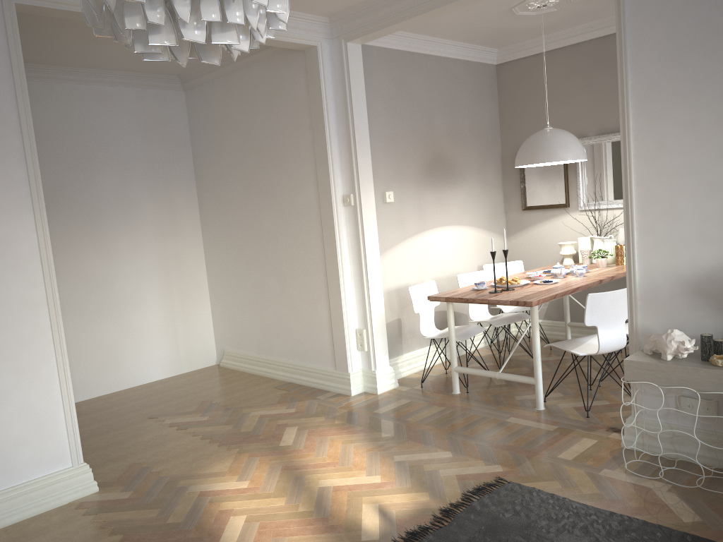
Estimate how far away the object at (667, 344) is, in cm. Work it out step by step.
Edge pixels: (643, 349), (695, 340)
Real size ≈ 25.4 cm
Size in pixels = sqrt((695 - 643)^2 + (349 - 340)^2) = 53 px
Focal length ≈ 630 px
Distance = focal length * real size / size in pixels = 630 * 25.4 / 53 = 301.9 cm
